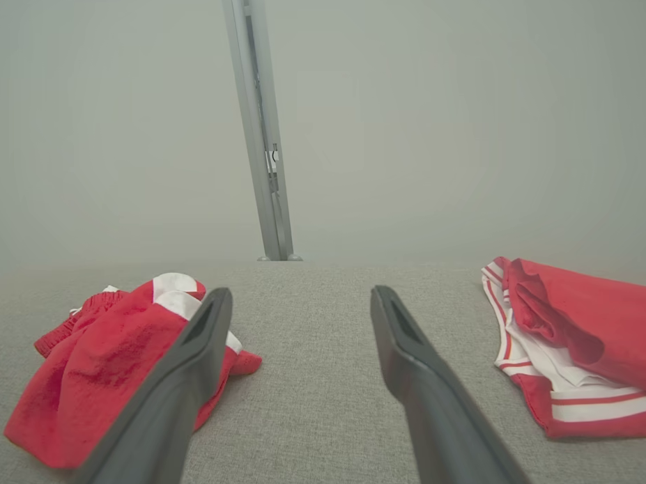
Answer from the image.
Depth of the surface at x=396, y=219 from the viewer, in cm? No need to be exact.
76
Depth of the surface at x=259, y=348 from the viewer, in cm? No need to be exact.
30
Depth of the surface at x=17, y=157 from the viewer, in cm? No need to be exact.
85
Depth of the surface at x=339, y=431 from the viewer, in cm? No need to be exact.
22
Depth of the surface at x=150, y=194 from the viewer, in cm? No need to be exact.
83
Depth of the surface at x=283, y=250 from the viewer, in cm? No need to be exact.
84
